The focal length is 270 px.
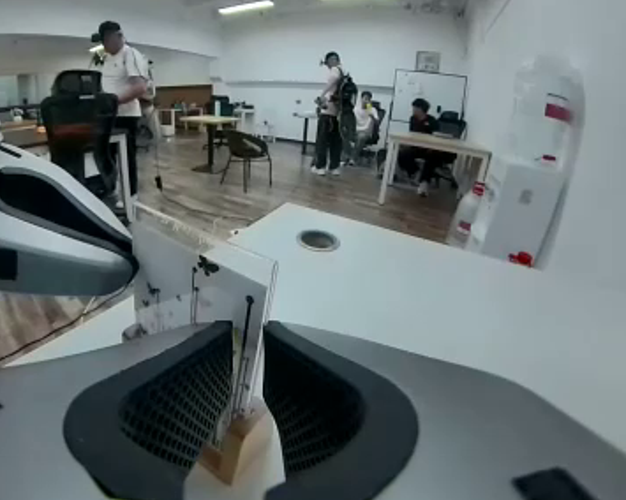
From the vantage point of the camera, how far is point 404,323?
0.305 meters

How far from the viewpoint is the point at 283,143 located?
4801mm

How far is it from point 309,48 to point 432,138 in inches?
124.09

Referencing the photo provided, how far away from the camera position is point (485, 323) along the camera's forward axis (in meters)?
0.315

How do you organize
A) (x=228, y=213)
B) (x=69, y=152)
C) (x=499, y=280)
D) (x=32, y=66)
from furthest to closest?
1. (x=32, y=66)
2. (x=228, y=213)
3. (x=69, y=152)
4. (x=499, y=280)

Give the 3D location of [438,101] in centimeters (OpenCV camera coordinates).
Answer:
(186.1, -198.9, 336.4)

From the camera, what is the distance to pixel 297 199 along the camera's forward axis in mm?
2500

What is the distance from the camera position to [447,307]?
334mm

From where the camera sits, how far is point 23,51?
227.5 centimetres

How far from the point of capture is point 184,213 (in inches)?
78.77

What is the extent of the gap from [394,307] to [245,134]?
2.459 metres

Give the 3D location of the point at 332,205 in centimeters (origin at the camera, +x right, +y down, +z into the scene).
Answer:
(18.6, -40.9, 249.4)

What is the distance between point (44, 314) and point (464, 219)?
2.553m

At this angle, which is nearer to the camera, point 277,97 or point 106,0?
point 106,0

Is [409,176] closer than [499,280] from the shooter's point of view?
No

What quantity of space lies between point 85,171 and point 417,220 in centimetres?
254.4

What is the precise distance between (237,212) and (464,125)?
304.2 centimetres

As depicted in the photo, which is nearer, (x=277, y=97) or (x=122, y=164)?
(x=122, y=164)

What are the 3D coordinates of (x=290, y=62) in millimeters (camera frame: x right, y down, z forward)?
(-302, -3415, 4166)

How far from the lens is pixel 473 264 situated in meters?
0.424

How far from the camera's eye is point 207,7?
3.531 m

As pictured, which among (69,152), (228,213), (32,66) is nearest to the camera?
(69,152)

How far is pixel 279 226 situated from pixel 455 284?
28.5cm
